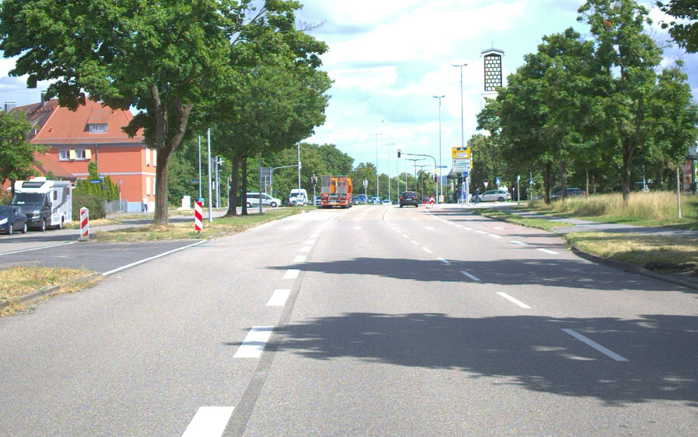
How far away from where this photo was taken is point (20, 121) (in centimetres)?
7794

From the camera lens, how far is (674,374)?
1191cm

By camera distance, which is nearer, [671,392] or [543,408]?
[543,408]

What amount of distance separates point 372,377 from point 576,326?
17.9ft

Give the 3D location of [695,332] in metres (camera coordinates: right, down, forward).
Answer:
(4.14, 1.35, 15.58)

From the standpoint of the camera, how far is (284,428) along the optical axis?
29.4ft

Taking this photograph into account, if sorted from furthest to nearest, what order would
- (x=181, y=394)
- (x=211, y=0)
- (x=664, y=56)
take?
1. (x=664, y=56)
2. (x=211, y=0)
3. (x=181, y=394)

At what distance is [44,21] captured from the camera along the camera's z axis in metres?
47.6

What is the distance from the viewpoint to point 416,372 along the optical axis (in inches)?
467

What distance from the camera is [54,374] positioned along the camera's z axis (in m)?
11.7

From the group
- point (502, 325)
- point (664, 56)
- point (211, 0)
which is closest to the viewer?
point (502, 325)

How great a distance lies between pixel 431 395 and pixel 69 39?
39969 mm

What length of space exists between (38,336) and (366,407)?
20.2 ft

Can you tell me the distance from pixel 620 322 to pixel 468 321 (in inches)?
76.6

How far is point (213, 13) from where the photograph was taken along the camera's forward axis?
4819 cm

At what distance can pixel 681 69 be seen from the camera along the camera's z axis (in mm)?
73300

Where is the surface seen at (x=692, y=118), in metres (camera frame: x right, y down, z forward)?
(15.90, -4.59, 60.51)

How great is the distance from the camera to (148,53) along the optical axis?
5050 cm

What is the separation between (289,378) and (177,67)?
36233mm

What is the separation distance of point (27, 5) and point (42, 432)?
44.1 m

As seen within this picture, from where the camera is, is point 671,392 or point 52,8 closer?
point 671,392

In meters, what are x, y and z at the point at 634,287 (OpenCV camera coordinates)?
(5.05, 1.21, 23.10)

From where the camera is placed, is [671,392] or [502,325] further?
[502,325]
